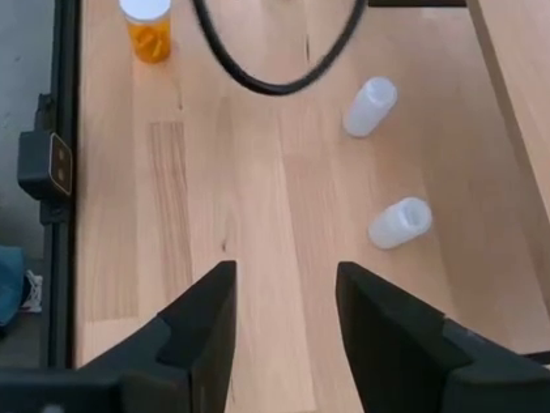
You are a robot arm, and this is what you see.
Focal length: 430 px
Query: Can you confirm whether the small bottle at (x=376, y=97) is wider than 6 cm?
Result: no
Query: Horizontally speaking, does the small bottle at (x=376, y=97) need to move left or right to be in the middle of the image?
Result: left
